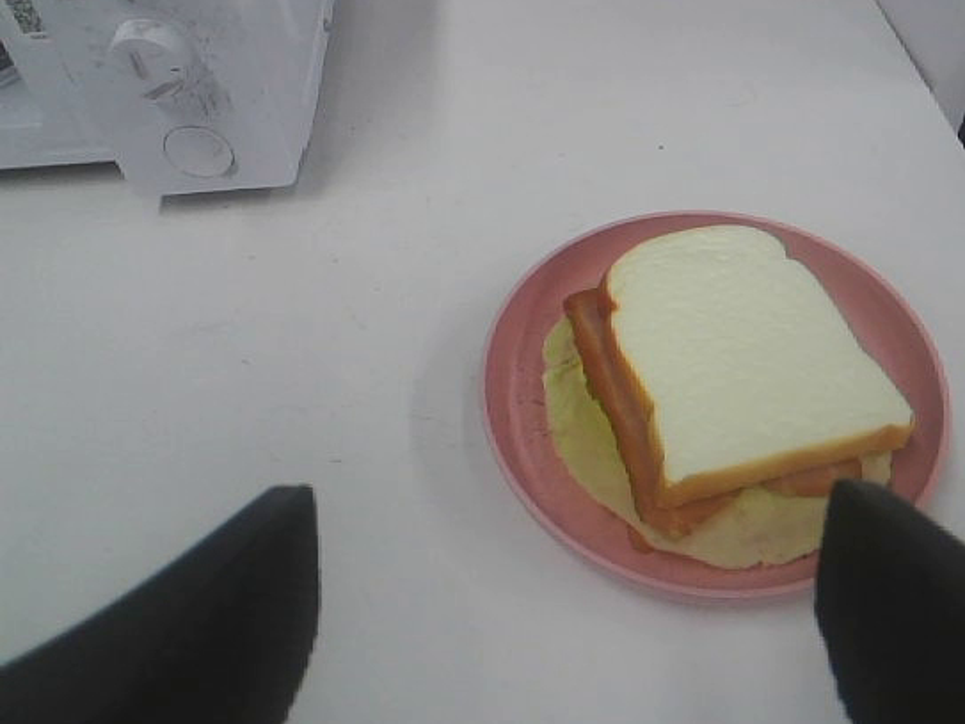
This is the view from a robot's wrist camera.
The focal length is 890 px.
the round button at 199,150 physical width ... 35 mm
